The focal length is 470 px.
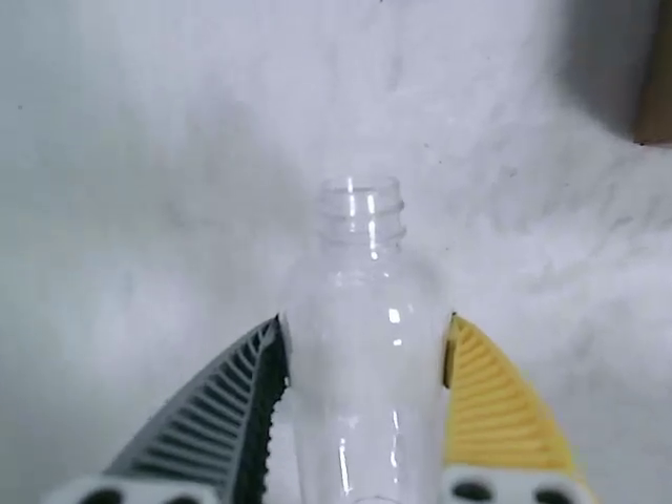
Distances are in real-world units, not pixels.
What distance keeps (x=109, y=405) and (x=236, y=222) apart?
91 mm

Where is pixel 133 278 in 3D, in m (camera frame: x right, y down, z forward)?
(-0.078, 0.010, 0.183)

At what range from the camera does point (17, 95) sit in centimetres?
17.3

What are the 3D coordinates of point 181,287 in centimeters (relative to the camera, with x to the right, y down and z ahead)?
(-6.0, 1.3, 18.3)

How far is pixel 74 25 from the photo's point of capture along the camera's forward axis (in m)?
0.17

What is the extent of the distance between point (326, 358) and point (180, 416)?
0.128ft

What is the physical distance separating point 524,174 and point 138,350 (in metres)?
0.16

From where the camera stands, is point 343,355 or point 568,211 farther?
point 568,211

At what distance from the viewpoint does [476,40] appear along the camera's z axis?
167 mm

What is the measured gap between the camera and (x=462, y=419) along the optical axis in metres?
0.09

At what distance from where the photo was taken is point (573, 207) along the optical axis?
6.95 inches

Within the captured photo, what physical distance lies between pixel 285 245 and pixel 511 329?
0.09 metres

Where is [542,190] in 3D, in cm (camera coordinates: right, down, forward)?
(7.6, -2.3, 17.6)

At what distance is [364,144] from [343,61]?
0.03m

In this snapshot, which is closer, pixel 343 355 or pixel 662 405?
pixel 343 355

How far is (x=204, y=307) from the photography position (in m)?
0.18

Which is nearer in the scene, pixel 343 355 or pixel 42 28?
pixel 343 355

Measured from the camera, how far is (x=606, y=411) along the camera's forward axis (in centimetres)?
18.9

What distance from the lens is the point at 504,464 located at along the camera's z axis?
3.15 inches

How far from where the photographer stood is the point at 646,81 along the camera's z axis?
165 mm
